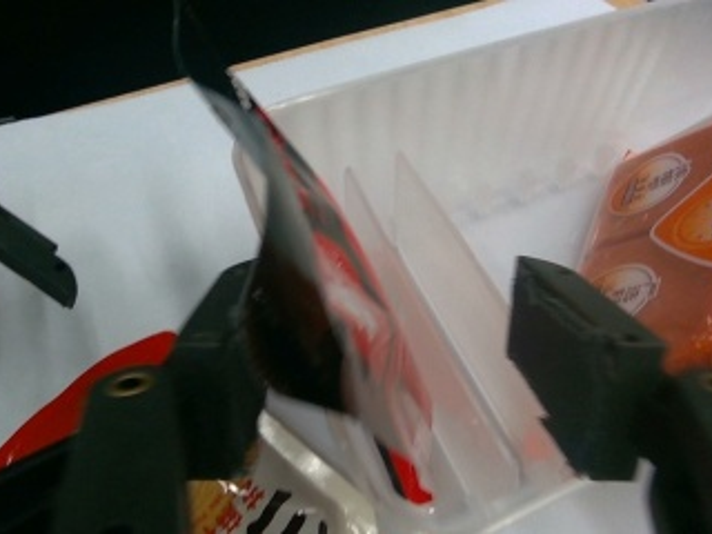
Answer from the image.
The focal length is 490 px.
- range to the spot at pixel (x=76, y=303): 236 mm.
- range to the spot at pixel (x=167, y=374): 67 mm.
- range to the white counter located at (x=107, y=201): 275 mm.
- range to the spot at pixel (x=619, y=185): 233 mm.
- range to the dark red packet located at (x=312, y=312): 67 mm.
